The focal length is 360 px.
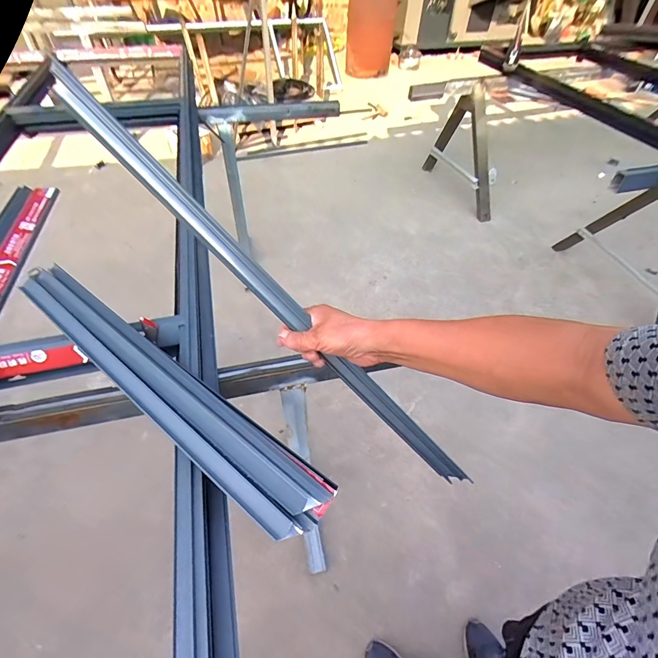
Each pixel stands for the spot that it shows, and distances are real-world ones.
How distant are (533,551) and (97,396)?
4.411ft

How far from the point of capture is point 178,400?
0.518 m

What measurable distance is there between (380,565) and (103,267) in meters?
2.343

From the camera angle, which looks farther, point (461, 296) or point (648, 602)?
point (461, 296)

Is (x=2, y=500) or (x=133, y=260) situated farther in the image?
(x=133, y=260)

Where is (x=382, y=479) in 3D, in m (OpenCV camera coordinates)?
(0.202, 0.562, 1.362)

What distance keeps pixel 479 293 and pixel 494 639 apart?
1464mm

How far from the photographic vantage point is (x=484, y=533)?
1247 millimetres

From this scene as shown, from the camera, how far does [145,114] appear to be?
1305 mm

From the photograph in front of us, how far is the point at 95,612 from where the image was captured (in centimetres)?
107.6

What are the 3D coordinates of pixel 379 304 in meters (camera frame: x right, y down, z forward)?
(0.269, -0.129, 1.945)

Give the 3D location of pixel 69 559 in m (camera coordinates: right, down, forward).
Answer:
(-0.830, 0.738, 1.163)

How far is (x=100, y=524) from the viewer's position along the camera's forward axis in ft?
3.925

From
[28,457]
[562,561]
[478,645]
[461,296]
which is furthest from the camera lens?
[461,296]

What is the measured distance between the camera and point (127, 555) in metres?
1.136

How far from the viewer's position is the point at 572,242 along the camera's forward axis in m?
2.168

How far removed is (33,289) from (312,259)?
59.64 inches

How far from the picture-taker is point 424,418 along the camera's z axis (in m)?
1.494

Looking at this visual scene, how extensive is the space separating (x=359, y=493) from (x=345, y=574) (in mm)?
253

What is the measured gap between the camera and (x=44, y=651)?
103.7 centimetres

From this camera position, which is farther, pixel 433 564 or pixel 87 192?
pixel 87 192

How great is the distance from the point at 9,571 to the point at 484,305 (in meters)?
2.188

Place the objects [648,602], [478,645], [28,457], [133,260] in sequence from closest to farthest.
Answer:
[648,602]
[478,645]
[28,457]
[133,260]
